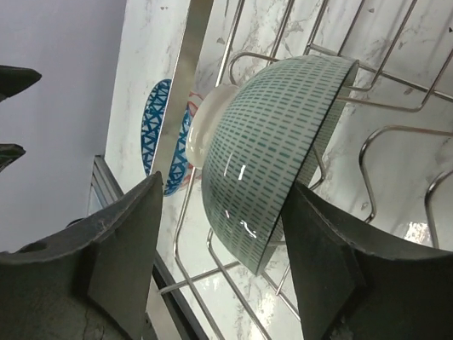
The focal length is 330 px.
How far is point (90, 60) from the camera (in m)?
0.684
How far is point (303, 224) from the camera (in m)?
0.105
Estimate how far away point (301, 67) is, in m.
0.134
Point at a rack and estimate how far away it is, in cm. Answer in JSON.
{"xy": [371, 75], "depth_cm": 21.6}
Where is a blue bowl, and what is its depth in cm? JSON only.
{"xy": [155, 106], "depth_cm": 37.8}
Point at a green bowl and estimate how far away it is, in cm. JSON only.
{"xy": [265, 139], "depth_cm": 12.1}
